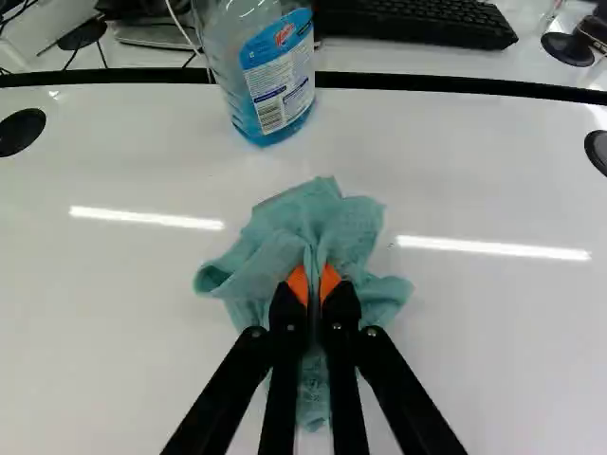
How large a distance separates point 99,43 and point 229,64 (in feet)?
1.202

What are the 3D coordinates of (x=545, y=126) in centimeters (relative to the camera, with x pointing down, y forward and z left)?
(-14.7, 29.5, -31.6)

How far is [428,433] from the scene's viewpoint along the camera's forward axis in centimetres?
7.9

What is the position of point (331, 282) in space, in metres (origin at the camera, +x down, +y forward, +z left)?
(0.027, 0.131, -0.012)

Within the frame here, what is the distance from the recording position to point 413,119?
0.300 metres

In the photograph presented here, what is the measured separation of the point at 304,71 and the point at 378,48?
19.3 cm

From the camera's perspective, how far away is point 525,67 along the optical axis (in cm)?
33.1

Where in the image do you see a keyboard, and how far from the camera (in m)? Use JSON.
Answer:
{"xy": [417, 20], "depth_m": 0.325}

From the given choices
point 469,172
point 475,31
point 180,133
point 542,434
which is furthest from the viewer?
point 475,31

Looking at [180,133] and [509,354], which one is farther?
[180,133]

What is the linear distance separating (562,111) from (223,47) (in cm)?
44.5

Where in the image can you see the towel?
(314, 222)

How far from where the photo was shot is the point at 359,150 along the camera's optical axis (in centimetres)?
28.3

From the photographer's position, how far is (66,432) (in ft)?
0.592

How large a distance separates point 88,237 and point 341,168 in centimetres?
29.7

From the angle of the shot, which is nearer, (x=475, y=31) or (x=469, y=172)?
(x=469, y=172)

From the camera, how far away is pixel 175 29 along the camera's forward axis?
350 millimetres

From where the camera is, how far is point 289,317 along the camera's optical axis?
11.4 centimetres

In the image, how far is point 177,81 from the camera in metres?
0.333
